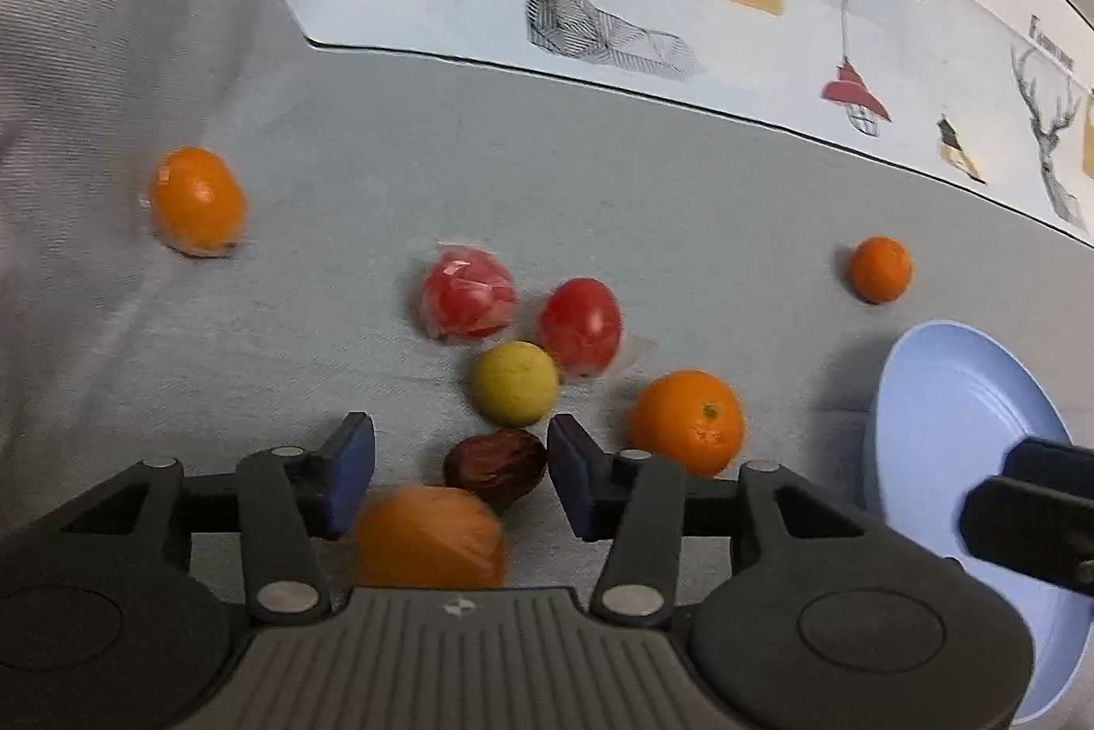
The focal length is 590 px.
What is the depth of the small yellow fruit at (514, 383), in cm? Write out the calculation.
Real span: about 2.7 cm
Endpoints: (472, 383), (558, 383)
Apparent span = 558 - 472 = 86 px
Distance from the camera = focal length * real span / apparent span = 590 * 2.7 / 86 = 18.5 cm
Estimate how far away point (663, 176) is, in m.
0.29
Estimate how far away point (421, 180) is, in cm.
25.6
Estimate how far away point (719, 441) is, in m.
0.17
